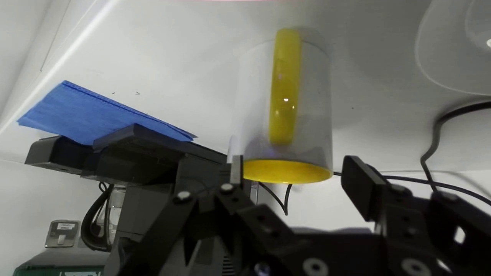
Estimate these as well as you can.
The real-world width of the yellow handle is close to 1.6cm.
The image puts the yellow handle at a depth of 15.6cm.
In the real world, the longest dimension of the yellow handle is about 7.4cm.
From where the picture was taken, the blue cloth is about 37.6cm away.
